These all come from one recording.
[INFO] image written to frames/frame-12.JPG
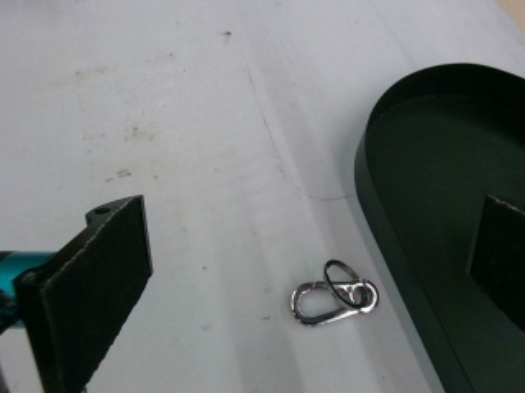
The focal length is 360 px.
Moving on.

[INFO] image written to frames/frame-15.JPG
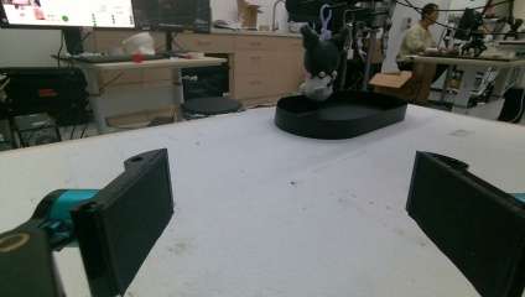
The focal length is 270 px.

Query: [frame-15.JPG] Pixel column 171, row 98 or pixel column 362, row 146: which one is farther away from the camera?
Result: pixel column 171, row 98
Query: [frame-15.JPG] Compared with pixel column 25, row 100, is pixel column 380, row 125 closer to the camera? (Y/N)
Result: Y
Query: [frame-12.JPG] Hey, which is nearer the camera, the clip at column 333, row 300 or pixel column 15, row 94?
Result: clip at column 333, row 300
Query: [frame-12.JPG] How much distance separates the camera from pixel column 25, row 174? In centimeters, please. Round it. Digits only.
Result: 23
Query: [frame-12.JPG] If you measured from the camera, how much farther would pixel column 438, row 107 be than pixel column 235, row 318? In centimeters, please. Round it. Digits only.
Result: 6
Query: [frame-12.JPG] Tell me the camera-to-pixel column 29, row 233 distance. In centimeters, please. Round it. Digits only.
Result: 21
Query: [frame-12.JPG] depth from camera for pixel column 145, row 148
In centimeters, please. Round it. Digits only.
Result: 24
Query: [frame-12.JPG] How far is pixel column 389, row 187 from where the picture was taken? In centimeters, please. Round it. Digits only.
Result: 23
